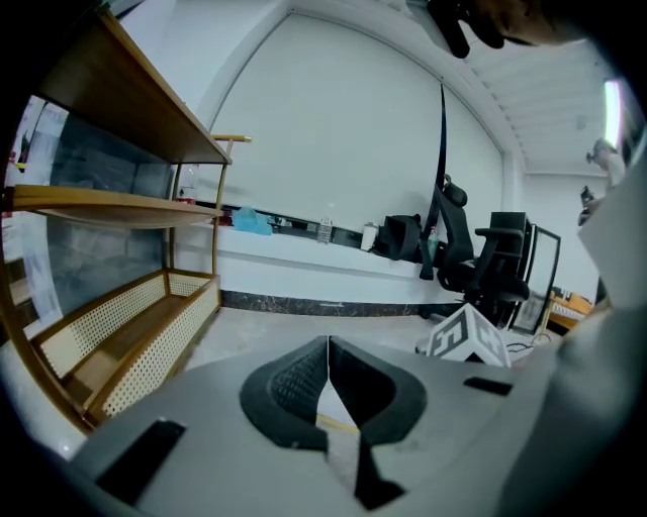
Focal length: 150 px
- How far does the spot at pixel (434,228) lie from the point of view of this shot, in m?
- 0.997 m.
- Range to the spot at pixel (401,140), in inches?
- 36.9 in.
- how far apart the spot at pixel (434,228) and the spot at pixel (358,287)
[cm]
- 76.4 cm.
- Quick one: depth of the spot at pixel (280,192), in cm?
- 80.3 cm.
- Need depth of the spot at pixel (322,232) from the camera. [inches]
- 32.9 in.
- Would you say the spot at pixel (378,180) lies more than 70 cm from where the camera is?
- Yes.
